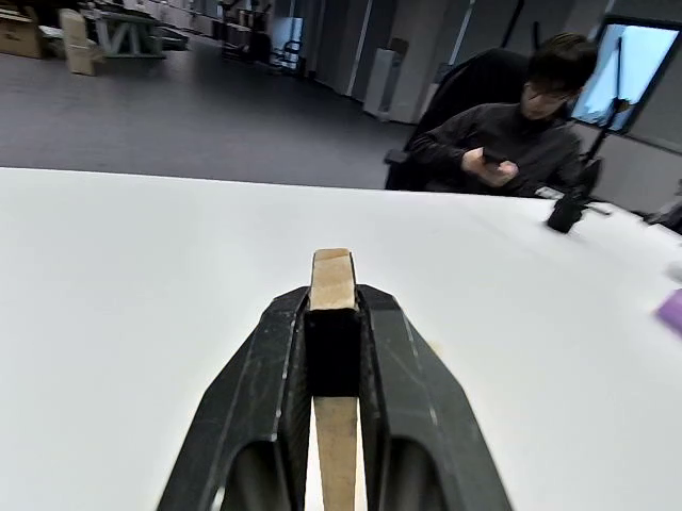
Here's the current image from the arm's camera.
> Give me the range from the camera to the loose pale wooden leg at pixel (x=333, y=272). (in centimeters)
That's 8.9 cm.
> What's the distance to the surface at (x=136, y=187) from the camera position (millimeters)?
Approximately 363 mm.
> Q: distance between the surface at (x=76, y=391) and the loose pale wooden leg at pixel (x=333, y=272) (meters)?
Estimated: 0.177 m.
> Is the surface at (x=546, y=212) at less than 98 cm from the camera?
yes
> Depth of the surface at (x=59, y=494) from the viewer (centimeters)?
Looks like 13.8 cm.
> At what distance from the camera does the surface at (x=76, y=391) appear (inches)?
Somewhere near 6.9 in.
